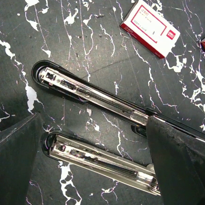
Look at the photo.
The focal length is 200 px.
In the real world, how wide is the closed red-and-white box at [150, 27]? Best guess: 0.041 m.
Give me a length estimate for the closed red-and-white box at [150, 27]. That's around 0.069 m.
